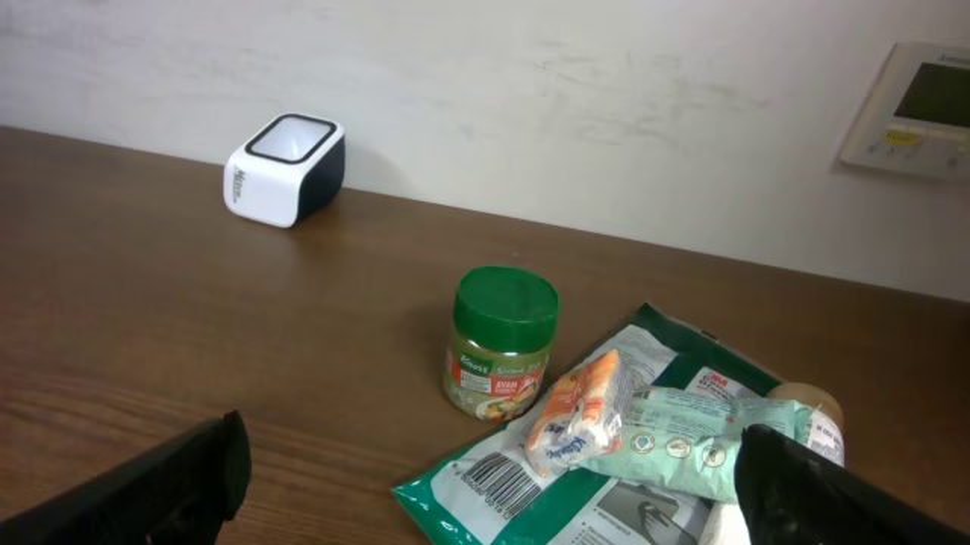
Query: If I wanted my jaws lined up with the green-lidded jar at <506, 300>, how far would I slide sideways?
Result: 0.6 in right
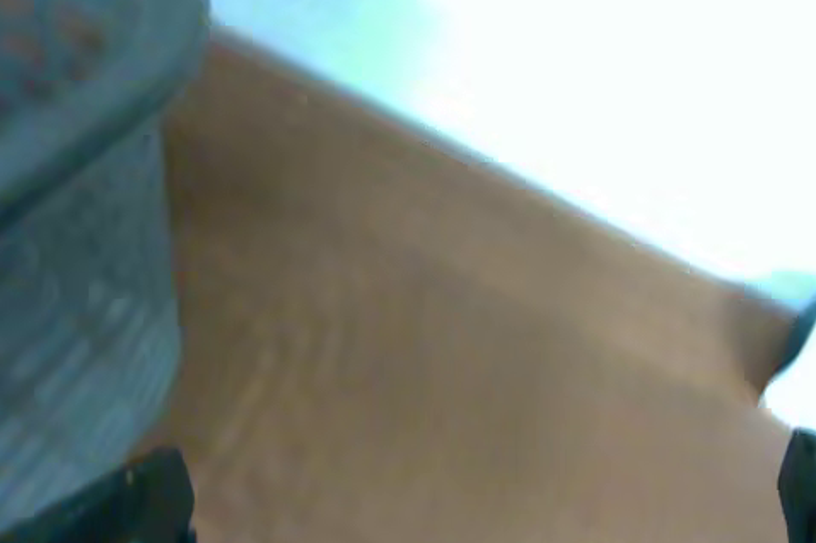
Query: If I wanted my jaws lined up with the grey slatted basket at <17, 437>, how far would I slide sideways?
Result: 6.9 in left
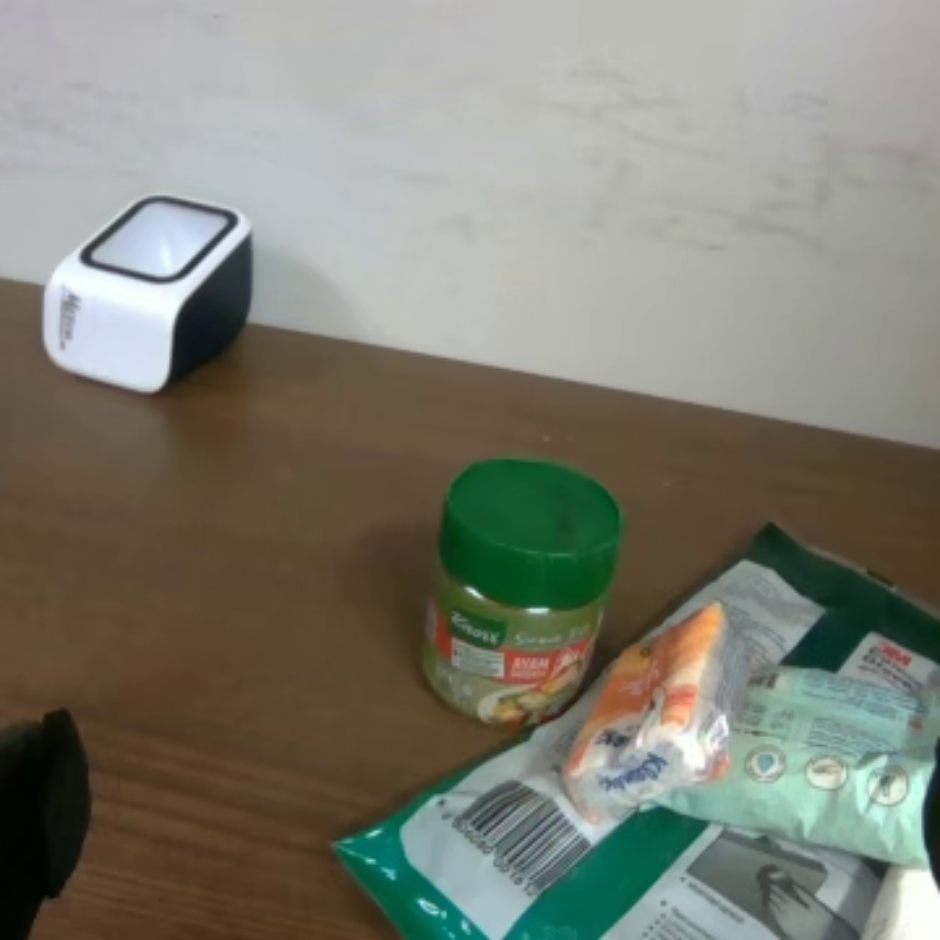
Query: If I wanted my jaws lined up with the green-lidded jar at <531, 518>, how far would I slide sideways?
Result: 0.6 in right
